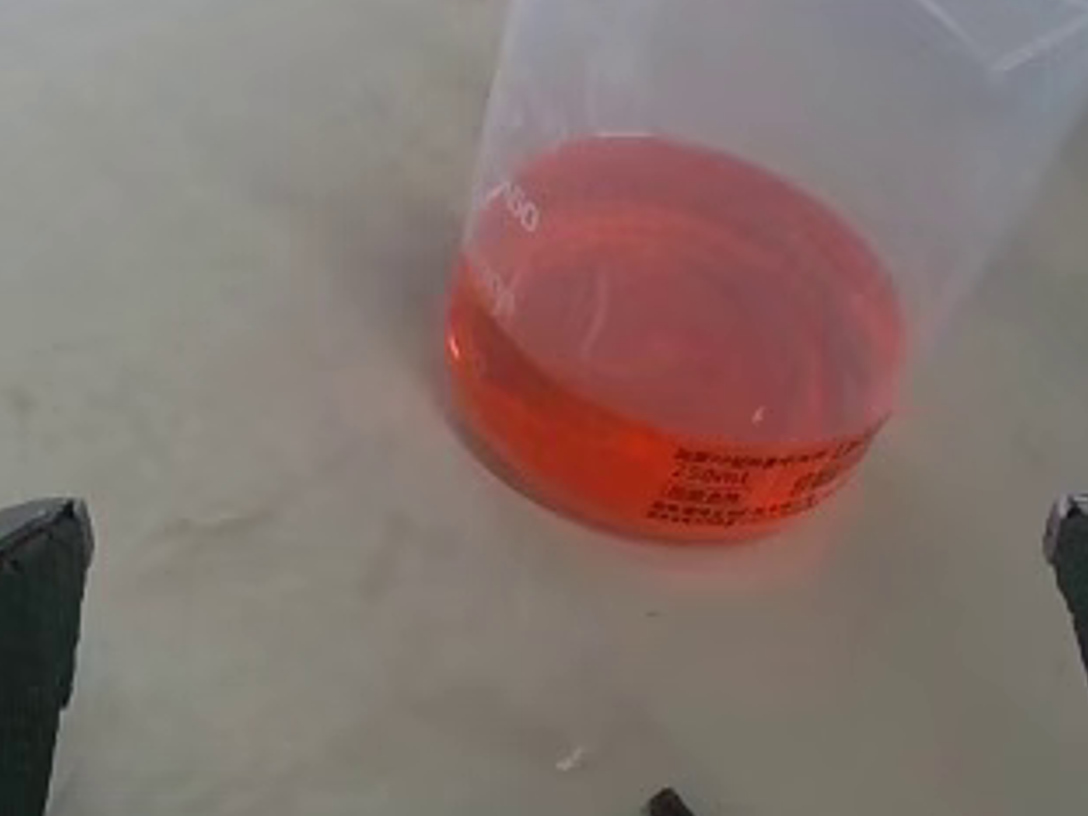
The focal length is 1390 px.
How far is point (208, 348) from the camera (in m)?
0.166
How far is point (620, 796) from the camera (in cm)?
13.4
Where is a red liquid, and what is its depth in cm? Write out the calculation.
Position in the image: (634, 400)
Opposite edges: (456, 287), (891, 396)
Span in pixels = √((891 − 456)² + (396 − 287)²) = 448 px
Physical span ≈ 5.1 cm
Depth = focal length × physical span ÷ span in pixels = 1390 × 5.1 ÷ 448 = 15.8 cm
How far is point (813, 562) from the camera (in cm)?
15.9
